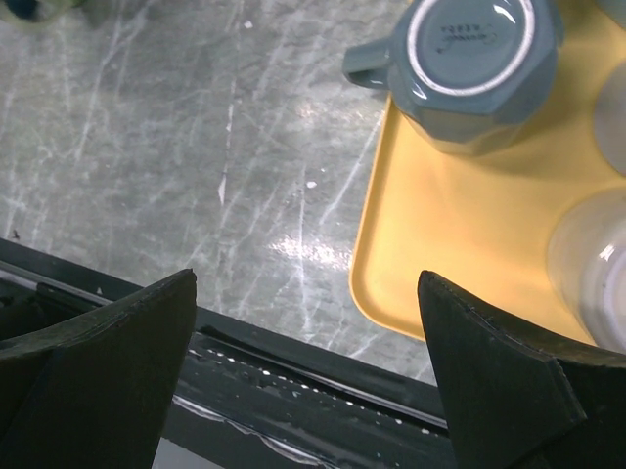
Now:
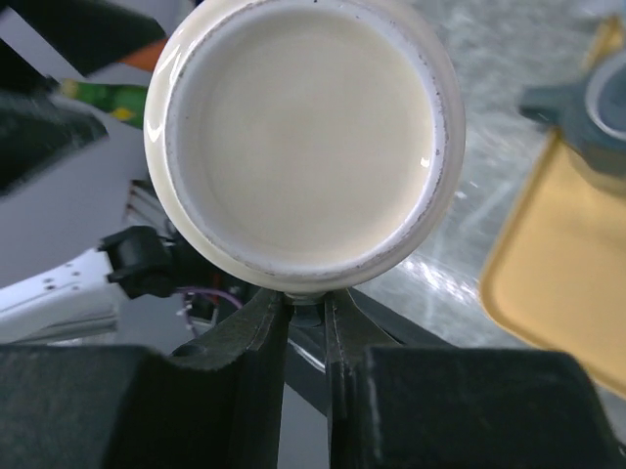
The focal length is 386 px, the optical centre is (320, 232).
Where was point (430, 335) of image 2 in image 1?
[314, 348]
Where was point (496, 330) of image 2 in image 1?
[379, 329]
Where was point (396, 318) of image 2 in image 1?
[274, 337]
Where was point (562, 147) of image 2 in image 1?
[399, 112]
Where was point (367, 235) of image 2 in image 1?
out of view
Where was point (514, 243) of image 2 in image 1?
[377, 229]
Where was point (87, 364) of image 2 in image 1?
on the gripper
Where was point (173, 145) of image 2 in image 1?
out of view
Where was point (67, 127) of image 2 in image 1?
out of view
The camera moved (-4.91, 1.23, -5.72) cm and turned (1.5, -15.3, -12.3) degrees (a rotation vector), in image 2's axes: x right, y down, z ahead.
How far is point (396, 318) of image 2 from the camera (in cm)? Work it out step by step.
In image 1: (274, 337)
Lens distortion: small
Corrected for the turn = (274, 337) rotated by (-1.5, 15.3, 12.3) degrees = (354, 346)
Parallax in x = 354 − 396 = -42 px
Pixels from centre = 354 − 320 = 34 px
Depth = (focal length × move right − pixels from centre × move ahead) / parallax = (386 × (-4.91) − 34 × (-5.72)) / (-42) = (-1895.26 − (-194.48)) / (-42) = -1700.78 / (-42) = 40.5 cm
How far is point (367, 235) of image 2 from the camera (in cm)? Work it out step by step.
In image 1: out of view, so can't triangulate
Estimated depth ≈ 10.4 cm
